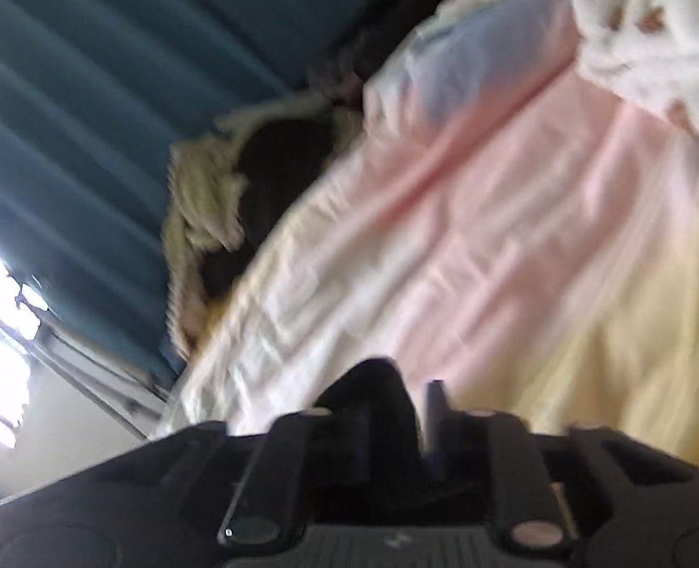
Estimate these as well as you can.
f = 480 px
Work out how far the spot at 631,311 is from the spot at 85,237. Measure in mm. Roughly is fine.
1551 millimeters
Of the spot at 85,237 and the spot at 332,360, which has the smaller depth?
the spot at 332,360
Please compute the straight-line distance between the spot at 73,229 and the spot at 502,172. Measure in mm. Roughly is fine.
1452 millimeters
